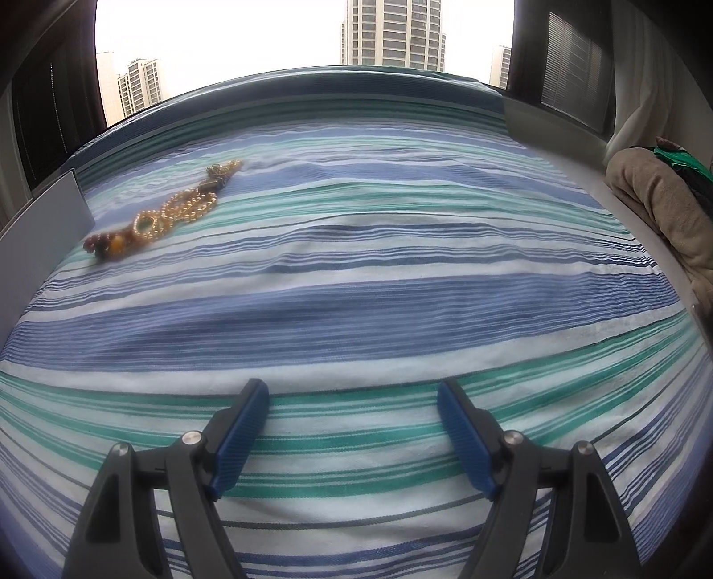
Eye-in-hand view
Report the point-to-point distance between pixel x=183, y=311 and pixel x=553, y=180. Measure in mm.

514

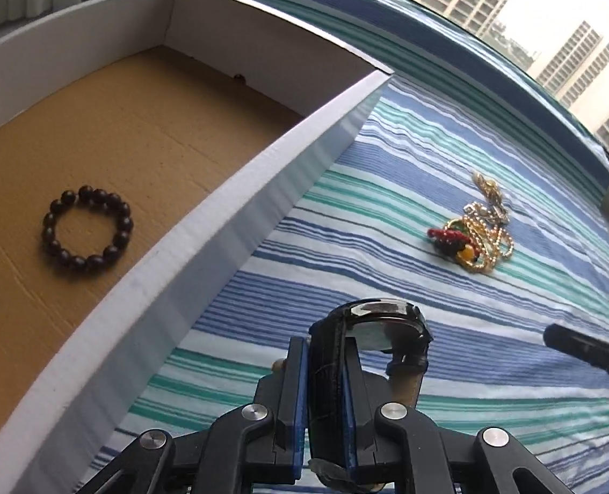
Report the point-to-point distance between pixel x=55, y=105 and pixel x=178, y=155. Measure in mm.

167

